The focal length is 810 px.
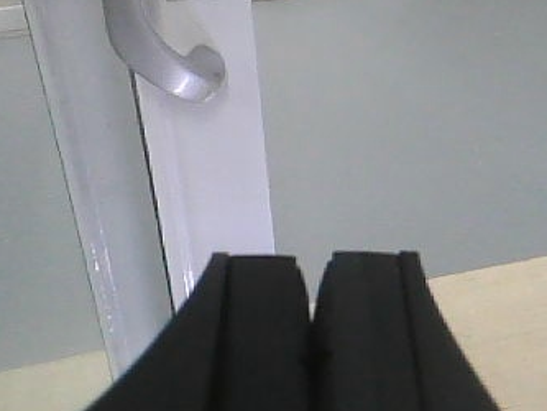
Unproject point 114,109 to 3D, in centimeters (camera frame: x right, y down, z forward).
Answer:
(-9.7, -5.9, 49.9)

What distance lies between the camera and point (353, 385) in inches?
3.46

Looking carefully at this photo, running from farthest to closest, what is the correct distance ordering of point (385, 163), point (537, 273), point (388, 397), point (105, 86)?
1. point (385, 163)
2. point (537, 273)
3. point (105, 86)
4. point (388, 397)

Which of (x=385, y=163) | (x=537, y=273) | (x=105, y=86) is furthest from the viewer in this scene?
(x=385, y=163)

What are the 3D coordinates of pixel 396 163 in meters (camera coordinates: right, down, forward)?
(0.280, -0.094, 1.836)

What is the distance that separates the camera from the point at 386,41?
2409 mm

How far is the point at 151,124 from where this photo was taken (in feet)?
1.65

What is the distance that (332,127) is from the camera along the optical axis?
6.582ft

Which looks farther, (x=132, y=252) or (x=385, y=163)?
(x=385, y=163)

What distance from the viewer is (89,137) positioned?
508 mm

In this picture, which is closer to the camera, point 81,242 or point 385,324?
point 385,324

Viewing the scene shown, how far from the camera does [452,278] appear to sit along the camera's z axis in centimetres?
142.8

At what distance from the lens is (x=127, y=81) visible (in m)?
0.49

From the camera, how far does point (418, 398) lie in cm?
8.6

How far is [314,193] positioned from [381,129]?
1.015 feet

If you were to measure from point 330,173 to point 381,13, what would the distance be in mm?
964

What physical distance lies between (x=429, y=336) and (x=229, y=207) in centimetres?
47.1

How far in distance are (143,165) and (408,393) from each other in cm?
45.6

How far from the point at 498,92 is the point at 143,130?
1714mm

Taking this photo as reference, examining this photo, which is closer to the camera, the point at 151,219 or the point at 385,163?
the point at 151,219

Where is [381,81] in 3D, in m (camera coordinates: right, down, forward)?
(0.297, -0.338, 2.190)

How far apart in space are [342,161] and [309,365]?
1784 mm

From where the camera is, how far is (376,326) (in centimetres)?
9.7
